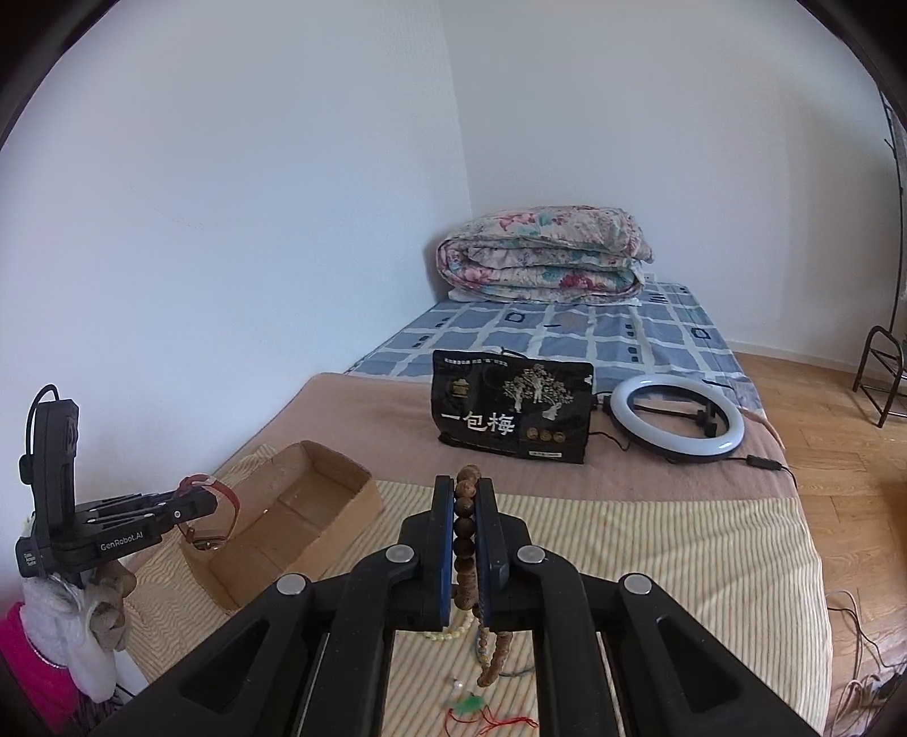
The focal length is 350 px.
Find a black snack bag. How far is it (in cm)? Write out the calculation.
Position in the image: (496, 402)
Edge pixels: (431, 397), (590, 414)
Size in the image = sqrt((590 - 431)**2 + (414 - 397)**2) = 160 px
Physical size ~ 23.5 cm
Depth = focal length * physical size / size in the image = 350 * 23.5 / 160 = 51.4 cm
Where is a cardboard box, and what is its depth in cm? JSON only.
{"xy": [306, 502], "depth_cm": 45.8}
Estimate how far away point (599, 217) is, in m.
0.946
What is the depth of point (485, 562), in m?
0.075
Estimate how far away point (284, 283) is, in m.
0.677
